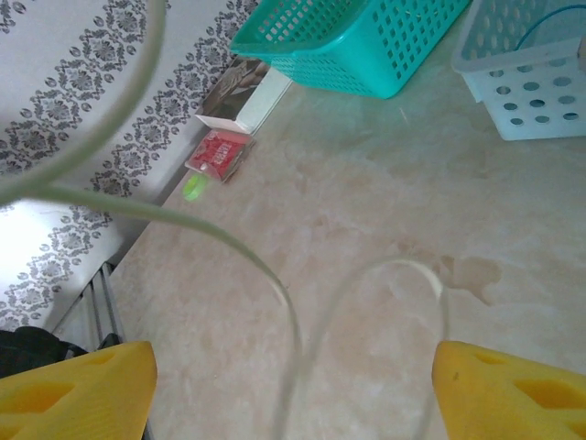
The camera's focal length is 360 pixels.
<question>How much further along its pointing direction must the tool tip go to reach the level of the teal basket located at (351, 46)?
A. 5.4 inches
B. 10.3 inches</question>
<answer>B</answer>
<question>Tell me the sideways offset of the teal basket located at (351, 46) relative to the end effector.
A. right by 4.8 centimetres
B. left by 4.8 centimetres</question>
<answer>A</answer>
